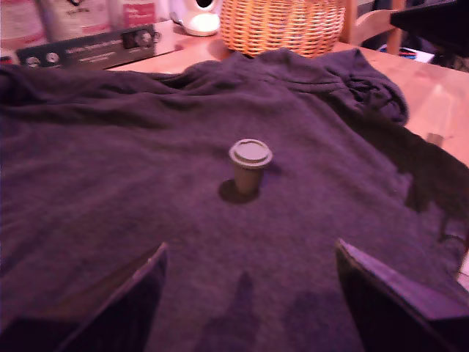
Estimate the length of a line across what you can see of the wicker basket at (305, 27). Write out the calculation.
Physical span ~ 20.8 cm
Edge pixels: (220, 28), (341, 28)
Apparent span = 341 - 220 = 121 px
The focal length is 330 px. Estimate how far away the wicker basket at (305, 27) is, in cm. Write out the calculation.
Depth = focal length * physical span / apparent span = 330 * 20.8 / 121 = 56.7 cm
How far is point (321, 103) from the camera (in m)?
0.380
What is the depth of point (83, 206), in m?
0.266
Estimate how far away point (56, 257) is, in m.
0.225
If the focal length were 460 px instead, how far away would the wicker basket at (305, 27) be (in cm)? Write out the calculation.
Depth = focal length * physical span / apparent span = 460 * 20.8 / 121 = 79.1 cm
